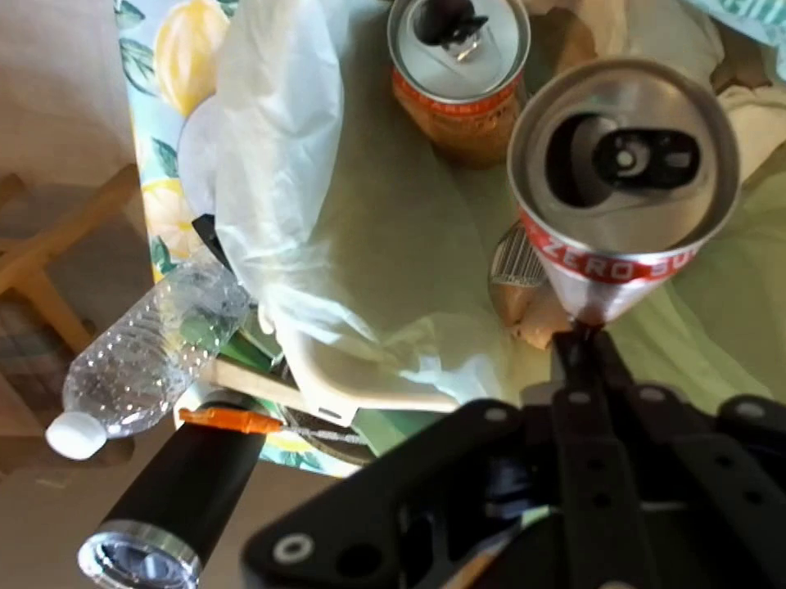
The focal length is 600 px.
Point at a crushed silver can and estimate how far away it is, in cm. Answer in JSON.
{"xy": [624, 150], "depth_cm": 12.9}
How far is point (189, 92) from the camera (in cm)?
41.2
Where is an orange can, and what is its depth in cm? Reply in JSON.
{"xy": [457, 39], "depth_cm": 21.0}
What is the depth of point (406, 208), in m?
0.28
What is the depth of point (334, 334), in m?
0.23
